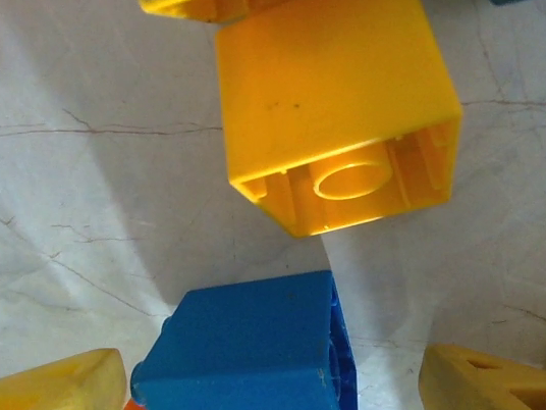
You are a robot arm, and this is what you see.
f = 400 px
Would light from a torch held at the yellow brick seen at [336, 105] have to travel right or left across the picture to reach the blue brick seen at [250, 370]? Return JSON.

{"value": "left"}

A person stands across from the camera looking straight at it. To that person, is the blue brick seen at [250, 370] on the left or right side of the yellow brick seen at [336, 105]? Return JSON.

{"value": "right"}

